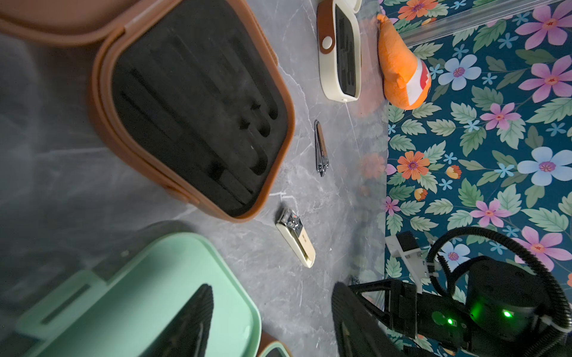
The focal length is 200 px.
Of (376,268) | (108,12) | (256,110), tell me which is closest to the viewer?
(108,12)

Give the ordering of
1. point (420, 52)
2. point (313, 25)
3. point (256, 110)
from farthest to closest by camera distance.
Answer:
point (420, 52), point (313, 25), point (256, 110)

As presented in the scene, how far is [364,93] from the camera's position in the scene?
401 millimetres

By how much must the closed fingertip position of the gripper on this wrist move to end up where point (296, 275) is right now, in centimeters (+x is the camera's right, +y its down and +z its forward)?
(2.1, 4.6, 12.0)

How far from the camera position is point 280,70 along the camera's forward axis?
0.592 ft

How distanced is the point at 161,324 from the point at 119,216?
0.196 feet

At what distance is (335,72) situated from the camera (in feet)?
0.768

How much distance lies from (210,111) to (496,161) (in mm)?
751

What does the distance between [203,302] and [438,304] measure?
33.0 centimetres

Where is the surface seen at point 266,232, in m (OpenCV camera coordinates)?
(-0.009, 0.043, 0.172)

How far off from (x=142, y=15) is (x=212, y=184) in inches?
2.87

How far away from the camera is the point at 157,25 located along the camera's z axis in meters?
0.085

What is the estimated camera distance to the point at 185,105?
98 millimetres

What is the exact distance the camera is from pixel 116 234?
89mm

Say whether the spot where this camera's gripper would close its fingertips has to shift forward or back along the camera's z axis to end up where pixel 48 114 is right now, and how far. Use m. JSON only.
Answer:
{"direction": "back", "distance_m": 0.023}

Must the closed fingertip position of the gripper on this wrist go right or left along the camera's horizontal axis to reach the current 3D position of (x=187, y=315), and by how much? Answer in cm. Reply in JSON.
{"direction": "left", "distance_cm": 3.2}

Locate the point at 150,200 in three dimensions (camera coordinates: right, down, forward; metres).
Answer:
(-0.063, 0.010, 0.100)

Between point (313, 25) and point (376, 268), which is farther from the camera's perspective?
point (376, 268)

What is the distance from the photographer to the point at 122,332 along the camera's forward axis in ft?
0.302

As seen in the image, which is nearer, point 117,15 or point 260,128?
point 117,15

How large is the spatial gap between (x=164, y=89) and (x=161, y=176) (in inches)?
1.46

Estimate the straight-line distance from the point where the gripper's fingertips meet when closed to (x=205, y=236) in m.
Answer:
0.057

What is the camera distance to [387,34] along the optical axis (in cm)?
44.7

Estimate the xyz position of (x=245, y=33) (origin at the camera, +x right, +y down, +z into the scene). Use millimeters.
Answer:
(-20, -87, 127)

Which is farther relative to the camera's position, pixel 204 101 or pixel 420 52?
pixel 420 52

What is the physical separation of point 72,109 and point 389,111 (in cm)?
76.1

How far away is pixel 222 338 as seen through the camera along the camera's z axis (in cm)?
13.8
